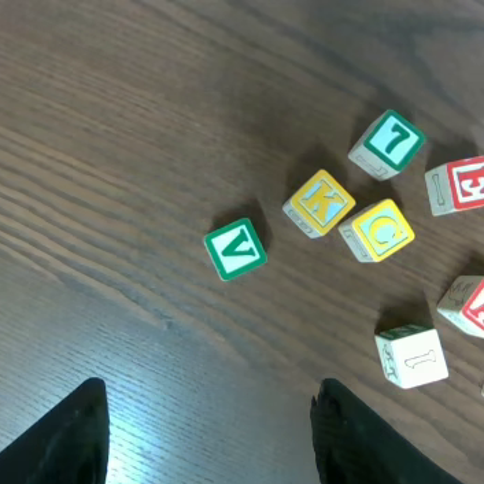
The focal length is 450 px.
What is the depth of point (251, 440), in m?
0.294
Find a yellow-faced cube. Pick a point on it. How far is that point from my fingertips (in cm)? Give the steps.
Where the fingertips would meet: pixel (203, 404), depth ≈ 9.5 cm
Yellow-faced cube: pixel (376, 232), depth ≈ 27.0 cm
Forward = object depth − fingertip depth = 27.0 − 9.5 = 17.5 cm
Right of the fingertips ≈ 10.3 cm
Down from the fingertips ≈ -4.3 cm
Total distance = √(forward² + right² + down²) = √(17.5² + 10.3² + (-4.3)²) = 20.8 cm
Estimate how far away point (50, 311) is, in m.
0.297
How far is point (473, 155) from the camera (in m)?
0.304
